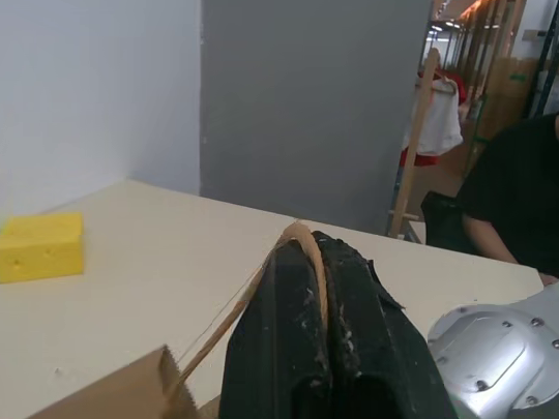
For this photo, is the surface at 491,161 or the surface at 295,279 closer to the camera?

the surface at 295,279

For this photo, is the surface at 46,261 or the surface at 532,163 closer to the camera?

the surface at 46,261

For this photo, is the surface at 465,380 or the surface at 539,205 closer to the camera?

the surface at 465,380

